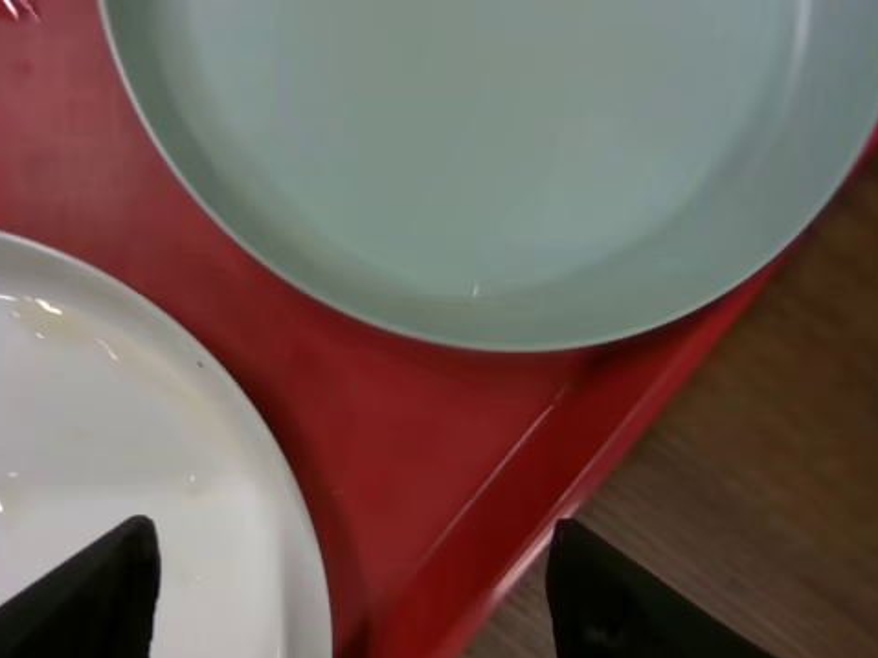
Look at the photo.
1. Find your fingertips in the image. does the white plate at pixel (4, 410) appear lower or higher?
Higher.
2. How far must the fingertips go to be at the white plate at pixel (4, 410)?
9.7 centimetres.
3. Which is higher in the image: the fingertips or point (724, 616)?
The fingertips.
